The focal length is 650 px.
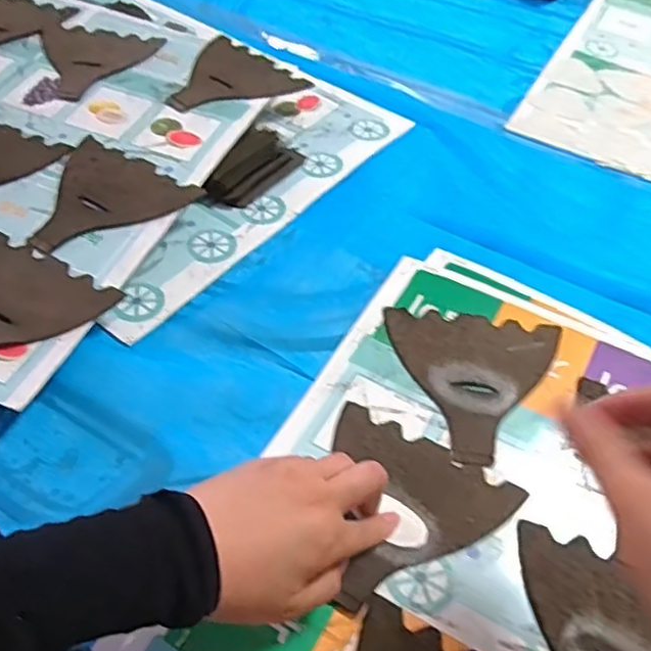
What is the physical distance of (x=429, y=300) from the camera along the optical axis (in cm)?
52.1

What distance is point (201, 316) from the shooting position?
1.592 feet

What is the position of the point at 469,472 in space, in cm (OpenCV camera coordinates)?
(9.1, 9.6, 42.2)

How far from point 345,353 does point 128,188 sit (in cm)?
22.8

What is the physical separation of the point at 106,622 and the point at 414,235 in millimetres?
404

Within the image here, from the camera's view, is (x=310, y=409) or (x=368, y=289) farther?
(x=368, y=289)

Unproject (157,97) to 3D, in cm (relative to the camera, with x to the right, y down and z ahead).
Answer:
(-15.8, -21.0, 61.8)

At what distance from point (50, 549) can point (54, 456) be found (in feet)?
0.49

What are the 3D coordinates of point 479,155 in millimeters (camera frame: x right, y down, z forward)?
(139, -153, 645)

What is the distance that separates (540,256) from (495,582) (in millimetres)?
300

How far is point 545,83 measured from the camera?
29.81 inches

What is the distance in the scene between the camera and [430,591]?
1.202ft

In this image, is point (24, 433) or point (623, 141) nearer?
point (24, 433)

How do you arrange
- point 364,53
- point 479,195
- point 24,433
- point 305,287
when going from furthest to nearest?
point 364,53 → point 479,195 → point 305,287 → point 24,433

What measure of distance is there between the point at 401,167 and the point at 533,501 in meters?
0.33

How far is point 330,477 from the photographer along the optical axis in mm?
337

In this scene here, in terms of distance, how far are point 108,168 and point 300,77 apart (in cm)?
23.5

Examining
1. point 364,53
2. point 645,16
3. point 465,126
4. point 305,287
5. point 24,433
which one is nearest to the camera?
point 24,433

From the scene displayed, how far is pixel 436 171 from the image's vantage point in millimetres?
618

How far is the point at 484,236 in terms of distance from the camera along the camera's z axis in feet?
1.91

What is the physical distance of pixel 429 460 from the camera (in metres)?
0.42

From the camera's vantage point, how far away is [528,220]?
1.967 ft

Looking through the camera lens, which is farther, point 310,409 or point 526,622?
point 310,409
